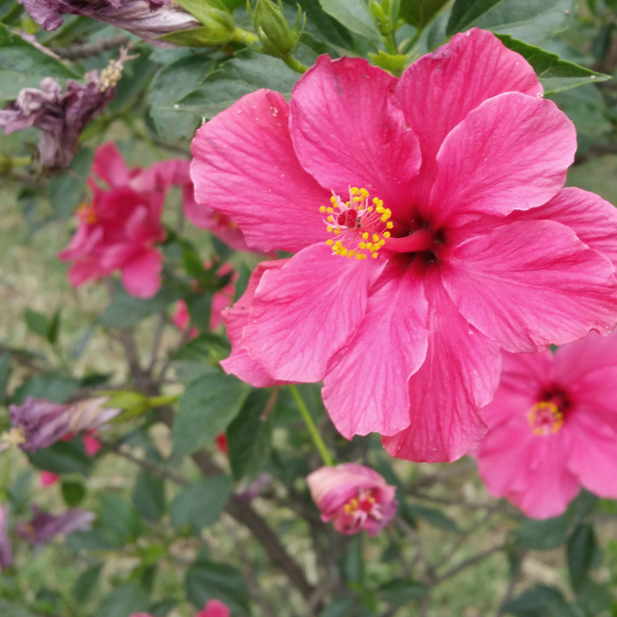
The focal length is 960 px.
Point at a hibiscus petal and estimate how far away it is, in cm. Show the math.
Location: (448, 385)
Opposite edges: (435, 461), (436, 272)
Size in the image = √((436 − 435)² + (461 − 272)²) = 189 px
Physical size ≈ 4.7 cm
Depth = focal length × physical size ÷ size in the image = 960 × 4.7 ÷ 189 = 23.9 cm
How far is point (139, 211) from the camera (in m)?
0.410
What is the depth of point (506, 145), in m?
0.233
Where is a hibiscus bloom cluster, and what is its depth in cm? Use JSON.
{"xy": [413, 240], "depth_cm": 25.8}
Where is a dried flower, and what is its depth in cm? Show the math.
Location: (61, 112)
Opposite edges: (6, 134), (127, 58)
Size in the image = √((127 − 6)² + (134 − 58)²) = 143 px
Physical size ≈ 4.2 cm
Depth = focal length × physical size ÷ size in the image = 960 × 4.2 ÷ 143 = 28.2 cm
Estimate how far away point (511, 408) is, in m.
0.370
